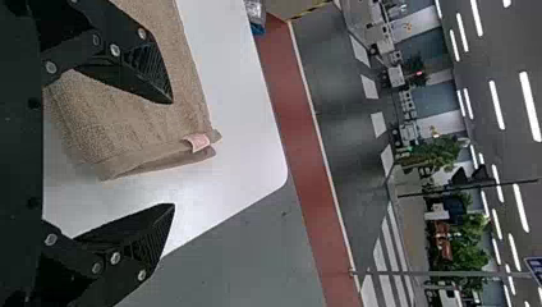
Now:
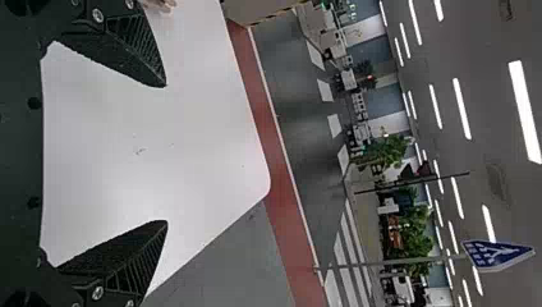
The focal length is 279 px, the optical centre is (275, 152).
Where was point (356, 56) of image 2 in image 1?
[405, 52]
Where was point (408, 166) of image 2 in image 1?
[461, 170]
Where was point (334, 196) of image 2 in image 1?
[375, 198]
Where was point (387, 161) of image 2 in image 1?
[437, 164]
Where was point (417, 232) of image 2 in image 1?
[470, 242]
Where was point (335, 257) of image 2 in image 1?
[374, 263]
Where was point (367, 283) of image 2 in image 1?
[409, 293]
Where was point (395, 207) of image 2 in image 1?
[445, 214]
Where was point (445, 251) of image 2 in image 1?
[504, 267]
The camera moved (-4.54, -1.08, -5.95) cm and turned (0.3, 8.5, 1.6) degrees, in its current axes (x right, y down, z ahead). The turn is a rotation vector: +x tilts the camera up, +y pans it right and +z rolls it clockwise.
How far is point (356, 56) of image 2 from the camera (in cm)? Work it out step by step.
Match in image 1: (405, 52)
Lens distortion: small
Without the rotation = (405, 52) rotated by (-0.3, -8.5, -1.6) degrees = (355, 56)
Shift in x = 355 - 356 = -1 px, too small to triangulate
Estimated depth ≈ 1461.7 cm
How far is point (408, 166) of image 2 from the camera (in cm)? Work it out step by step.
Match in image 1: (461, 170)
Lens distortion: small
Without the rotation = (461, 170) rotated by (-0.3, -8.5, -1.6) degrees = (407, 166)
Shift in x = 407 - 408 = -1 px, too small to triangulate
Estimated depth ≈ 647.1 cm
